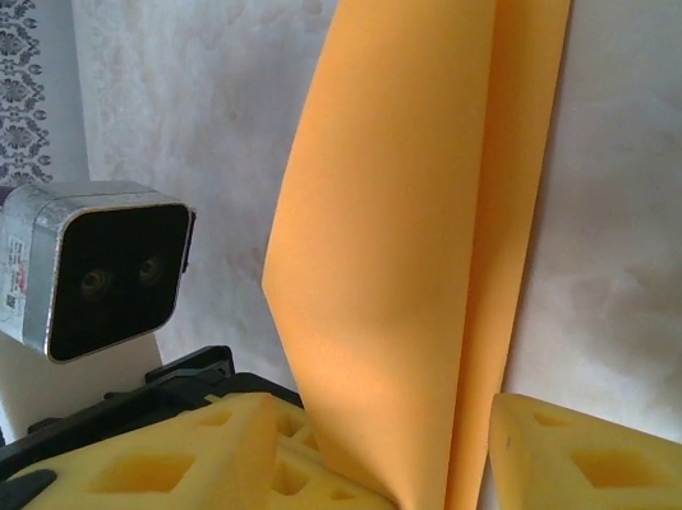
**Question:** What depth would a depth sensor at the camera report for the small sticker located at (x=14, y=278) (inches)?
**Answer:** 5.0

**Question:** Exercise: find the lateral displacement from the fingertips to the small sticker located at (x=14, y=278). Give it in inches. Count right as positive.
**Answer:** -3.7

